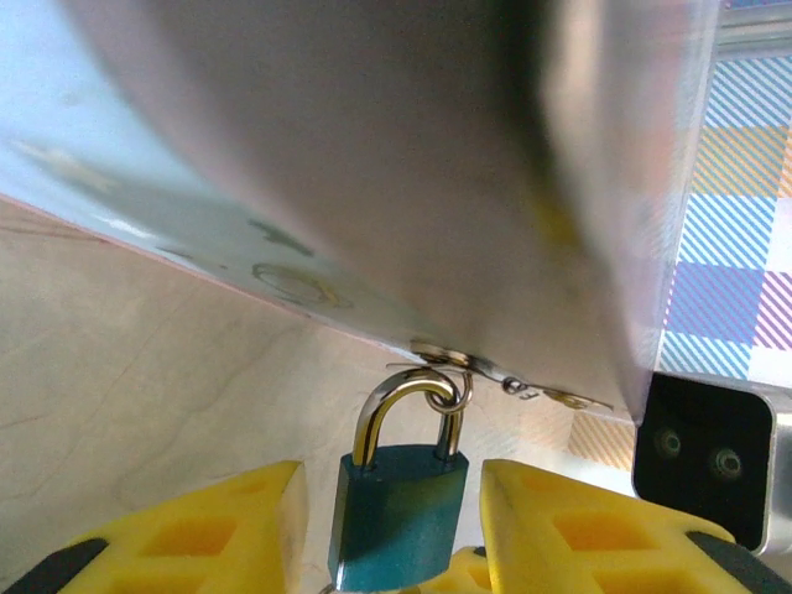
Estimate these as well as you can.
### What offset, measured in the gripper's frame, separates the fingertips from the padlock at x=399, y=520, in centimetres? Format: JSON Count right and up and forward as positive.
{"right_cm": 0.1, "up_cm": -0.2, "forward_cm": -0.7}

